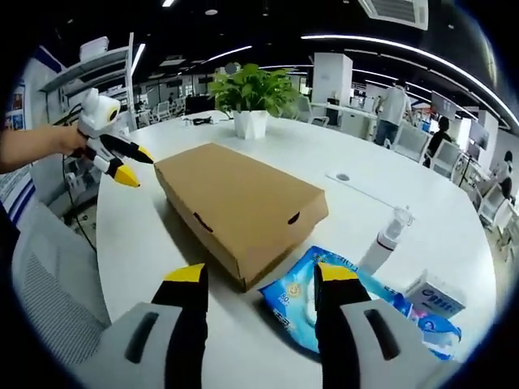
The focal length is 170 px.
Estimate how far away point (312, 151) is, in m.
0.606
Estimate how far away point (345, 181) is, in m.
0.428
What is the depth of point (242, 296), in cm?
19.1
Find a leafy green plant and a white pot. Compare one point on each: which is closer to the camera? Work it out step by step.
Leafy green plant: at (253, 89), depth ≈ 58.7 cm
White pot: at (249, 121), depth ≈ 67.0 cm
Depths: 58.7 < 67.0
Closer to the camera: leafy green plant
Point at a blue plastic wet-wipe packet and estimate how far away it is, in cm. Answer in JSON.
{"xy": [289, 296], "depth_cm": 16.2}
